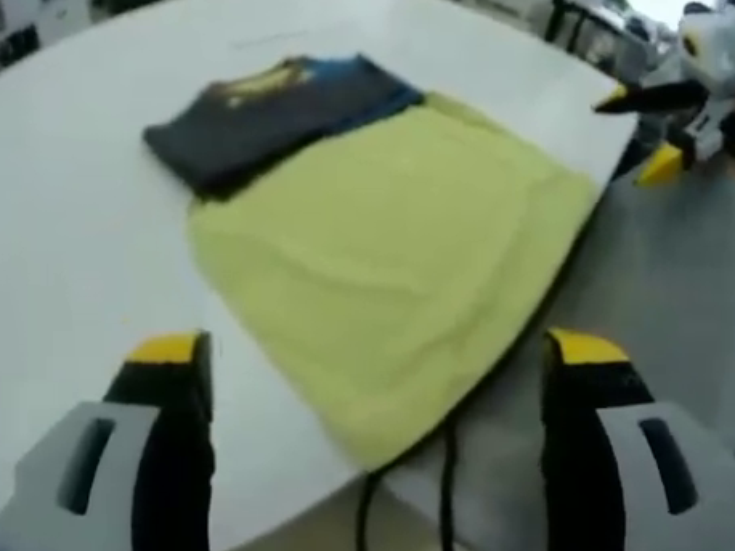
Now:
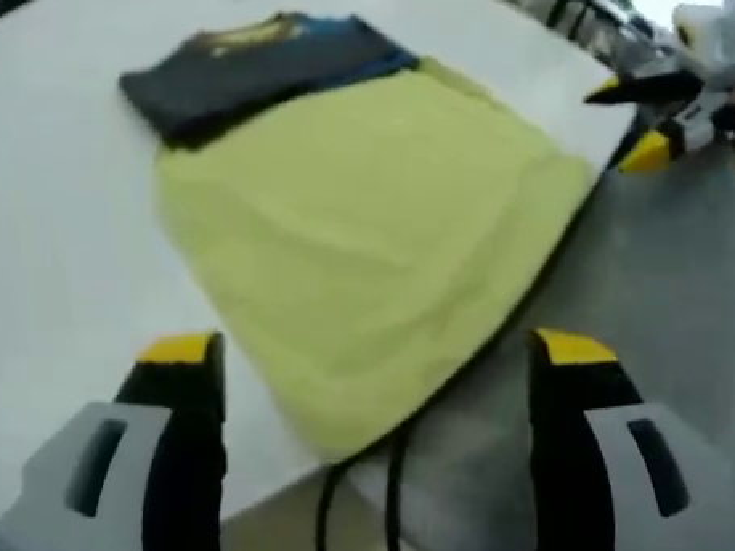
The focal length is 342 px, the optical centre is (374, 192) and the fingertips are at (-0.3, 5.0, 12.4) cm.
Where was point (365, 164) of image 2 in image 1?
[381, 203]
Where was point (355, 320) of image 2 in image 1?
[383, 345]
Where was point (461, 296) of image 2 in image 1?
[477, 317]
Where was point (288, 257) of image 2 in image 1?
[318, 293]
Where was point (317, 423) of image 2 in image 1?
[355, 437]
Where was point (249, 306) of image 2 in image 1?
[285, 337]
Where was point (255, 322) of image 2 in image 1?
[292, 351]
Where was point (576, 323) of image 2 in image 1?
[588, 326]
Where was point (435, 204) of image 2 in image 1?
[449, 235]
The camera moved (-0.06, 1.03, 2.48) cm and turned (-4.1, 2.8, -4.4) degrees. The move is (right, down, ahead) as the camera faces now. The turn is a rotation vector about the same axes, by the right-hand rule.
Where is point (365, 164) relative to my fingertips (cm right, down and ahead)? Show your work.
Same point in image 1: (381, 203)
Lens distortion: small
With the camera's turn undone = (381, 203) rotated by (4.1, -2.8, 4.4) degrees = (364, 178)
Disparity in y = 178 - 164 = 14 px
Pixels from centre = 178 - 192 = -14 px
Depth = (focal length * move down - pixels from centre * move ahead) / disparity = (342 * 1.03 - (-14) * 2.48) / 14 = (352.26 - (-34.72)) / 14 = 386.98 / 14 = 27.6 cm
Right of the camera = (x - centre x) * depth / focal length = (365 - 374) * 27.6 / 342 = -0.7 cm
Down from the camera = (y - centre y) * depth / focal length = (164 - 192) * 27.6 / 342 = -2.3 cm
From the fingertips = (right, down, depth) - fingertips = (-0.7, -2.3, 27.6) - (-0.3, 5.0, 12.4) = (-0.4, -7.3, 15.2) cm
If I closed now, would that point be between the fingertips? no
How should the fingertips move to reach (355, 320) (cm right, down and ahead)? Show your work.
Same point in image 1: (383, 345)
Lens distortion: small
With the camera's turn undone = (383, 345) rotated by (4.1, -2.8, 4.4) degrees = (356, 316)
Disparity in y = 316 - 320 = -4 px, too small to triangulate
Estimated depth ≈ 18.4 cm
Right of the camera ≈ -1.1 cm
Down from the camera ≈ 7.2 cm
From the fingertips = (right, down, depth) - fingertips = (-1.1, 7.2, 18.4) - (-0.3, 5.0, 12.4) = (-0.8, 2.2, 6.0) cm
If I closed now, would that point be between the fingertips? no
